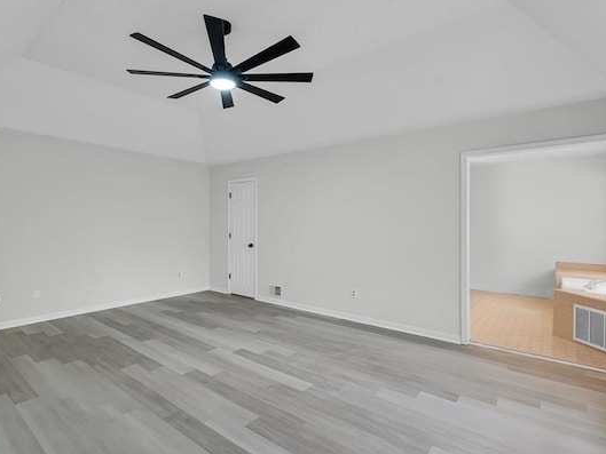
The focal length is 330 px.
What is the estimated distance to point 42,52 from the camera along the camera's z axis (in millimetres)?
3288

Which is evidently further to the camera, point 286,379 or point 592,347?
point 592,347

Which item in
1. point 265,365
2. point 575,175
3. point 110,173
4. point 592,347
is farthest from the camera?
point 575,175

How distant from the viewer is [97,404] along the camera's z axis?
249 centimetres

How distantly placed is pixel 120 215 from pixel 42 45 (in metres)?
2.83

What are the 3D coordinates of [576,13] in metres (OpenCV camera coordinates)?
(1.91, -1.50, 2.44)

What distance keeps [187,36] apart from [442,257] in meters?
3.75

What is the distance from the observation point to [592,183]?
21.2 ft

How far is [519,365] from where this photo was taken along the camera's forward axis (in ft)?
11.5

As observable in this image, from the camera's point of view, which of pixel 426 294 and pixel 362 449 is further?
pixel 426 294

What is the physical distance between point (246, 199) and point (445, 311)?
3.84 m

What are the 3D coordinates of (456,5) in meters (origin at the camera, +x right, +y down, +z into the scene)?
(1.23, -1.80, 2.74)

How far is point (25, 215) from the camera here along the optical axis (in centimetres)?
433

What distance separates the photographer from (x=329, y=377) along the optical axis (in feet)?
10.1

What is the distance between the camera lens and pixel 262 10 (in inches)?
106

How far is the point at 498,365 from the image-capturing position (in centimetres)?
348

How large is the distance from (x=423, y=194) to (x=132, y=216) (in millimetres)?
4696

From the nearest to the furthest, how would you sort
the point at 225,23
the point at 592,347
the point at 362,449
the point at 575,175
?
the point at 362,449
the point at 225,23
the point at 592,347
the point at 575,175

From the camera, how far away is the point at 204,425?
2286mm

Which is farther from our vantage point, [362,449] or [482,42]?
[482,42]

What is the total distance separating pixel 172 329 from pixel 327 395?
2453 mm

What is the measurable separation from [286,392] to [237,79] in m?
2.70

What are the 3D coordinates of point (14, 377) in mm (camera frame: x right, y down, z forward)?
(-2656, 1391, 2841)
